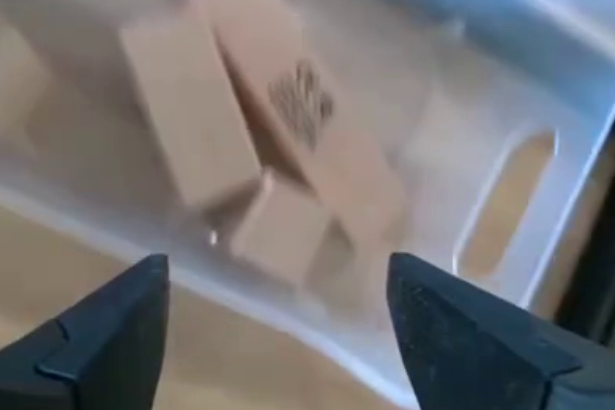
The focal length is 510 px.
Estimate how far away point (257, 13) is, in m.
0.187
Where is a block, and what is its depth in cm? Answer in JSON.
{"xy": [294, 93], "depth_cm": 19.3}
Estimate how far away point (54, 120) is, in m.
0.196
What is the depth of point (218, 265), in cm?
21.6
